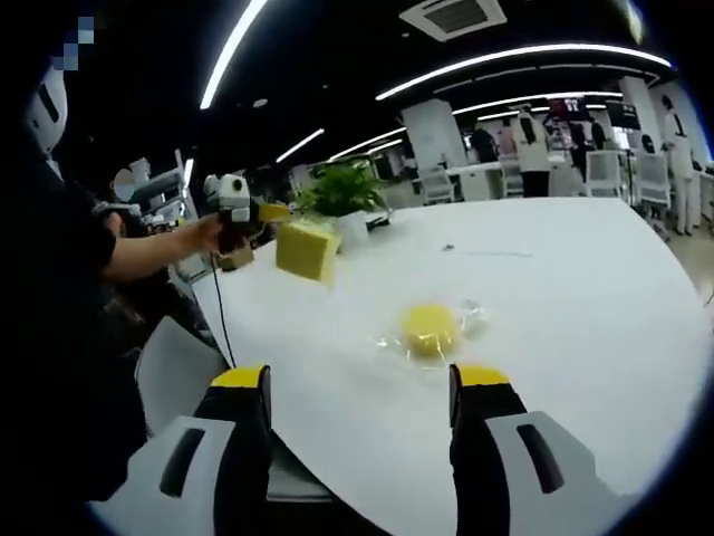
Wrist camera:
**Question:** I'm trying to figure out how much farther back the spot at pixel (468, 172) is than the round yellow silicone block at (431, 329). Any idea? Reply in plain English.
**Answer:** Depth difference is 243.3 centimetres.

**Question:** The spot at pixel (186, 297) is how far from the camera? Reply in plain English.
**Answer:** It's about 101.8 centimetres away.

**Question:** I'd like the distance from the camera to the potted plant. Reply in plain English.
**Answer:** Approximately 85.8 centimetres.

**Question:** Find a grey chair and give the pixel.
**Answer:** (179, 370)

